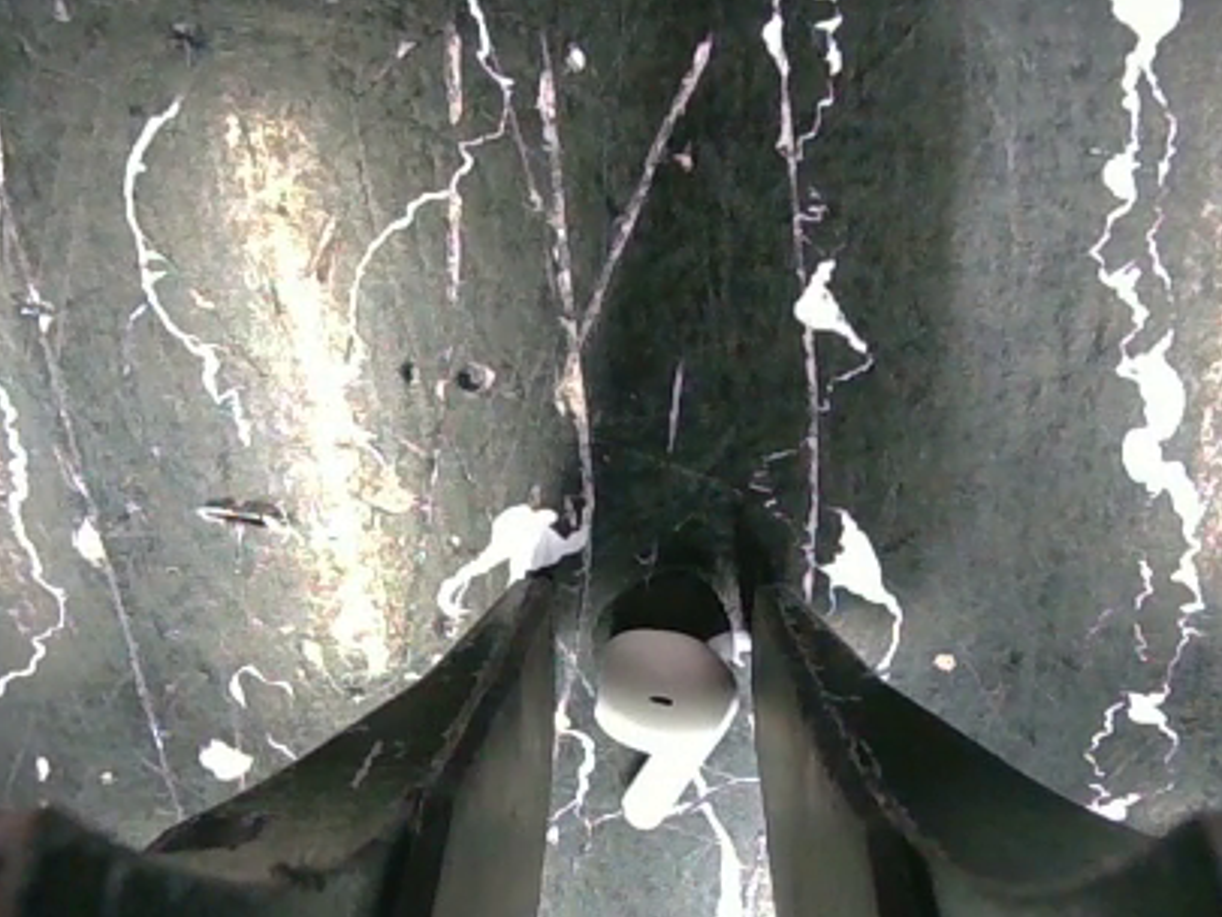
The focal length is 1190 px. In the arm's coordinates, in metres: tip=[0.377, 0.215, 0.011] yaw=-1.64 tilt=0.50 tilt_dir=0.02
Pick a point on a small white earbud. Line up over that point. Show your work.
Small white earbud: pixel (665, 689)
Spot straight below the gripper: (646, 613)
Error right in the picture: about 0.002 m
Error up in the picture: about -0.007 m
Picture right, in the arm's axes = (cos(yaw), sin(yaw)) = (cos(-1.64), sin(-1.64)) = (-0.069, -0.998)
Picture up, in the arm's axes = (-sin(yaw), cos(yaw)) = (0.998, -0.069)
Move = error right * picture right + error up * picture up = 0.002 * (-0.069, -0.998) + (-0.007) * (0.998, -0.069) = (-0.007, -0.002) m
New position = tip + move = (0.377, 0.215) + (-0.007, -0.002) = (0.370, 0.213) m
Length of the move = sqrt((-0.007)^2 + (-0.002)^2) = 0.007 m
Lined up before the move (within 0.02 m)? 0.007 < 0.02, so yes
